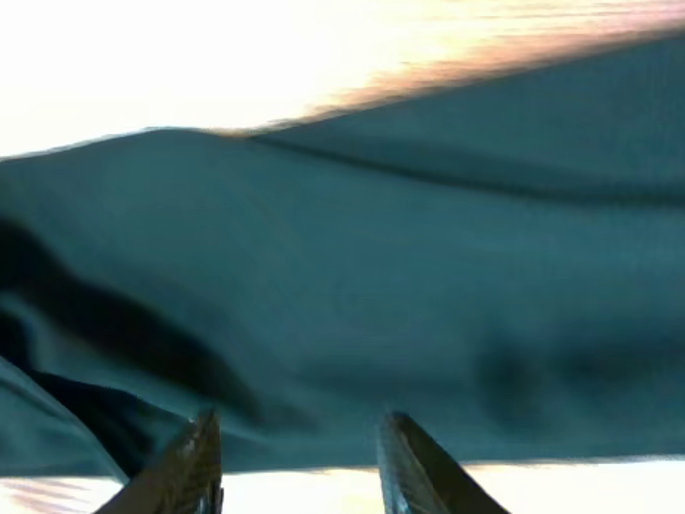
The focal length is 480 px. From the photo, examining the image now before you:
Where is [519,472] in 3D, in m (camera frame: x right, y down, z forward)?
(0.072, 0.088, 0.201)

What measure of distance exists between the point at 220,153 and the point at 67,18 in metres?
0.078

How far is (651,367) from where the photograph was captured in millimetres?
179

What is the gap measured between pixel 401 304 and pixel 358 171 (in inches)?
2.12

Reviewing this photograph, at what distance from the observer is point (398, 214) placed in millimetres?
177

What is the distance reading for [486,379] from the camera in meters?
0.190

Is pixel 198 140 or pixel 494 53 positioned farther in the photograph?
pixel 198 140

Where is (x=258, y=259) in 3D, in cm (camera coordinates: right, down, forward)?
(-3.4, 0.1, 19.2)

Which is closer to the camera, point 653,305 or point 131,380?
point 653,305

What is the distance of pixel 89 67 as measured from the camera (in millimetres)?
178

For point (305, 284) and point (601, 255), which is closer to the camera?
point (601, 255)

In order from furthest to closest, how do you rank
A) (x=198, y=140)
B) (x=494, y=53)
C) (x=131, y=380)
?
(x=131, y=380) > (x=198, y=140) > (x=494, y=53)

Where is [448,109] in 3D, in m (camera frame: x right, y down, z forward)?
(0.036, -0.050, 0.164)

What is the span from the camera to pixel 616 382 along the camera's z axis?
18.2cm

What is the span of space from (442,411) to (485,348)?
0.032 meters

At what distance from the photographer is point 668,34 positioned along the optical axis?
149 millimetres

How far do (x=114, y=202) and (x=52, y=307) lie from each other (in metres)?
0.064

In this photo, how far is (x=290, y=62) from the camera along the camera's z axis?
16.7cm

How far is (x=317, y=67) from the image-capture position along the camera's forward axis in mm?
166

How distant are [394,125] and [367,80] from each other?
18 millimetres

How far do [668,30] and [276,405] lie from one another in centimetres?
19.3

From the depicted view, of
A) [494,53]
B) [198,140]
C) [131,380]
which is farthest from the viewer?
[131,380]

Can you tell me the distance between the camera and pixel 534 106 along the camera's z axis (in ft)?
0.526
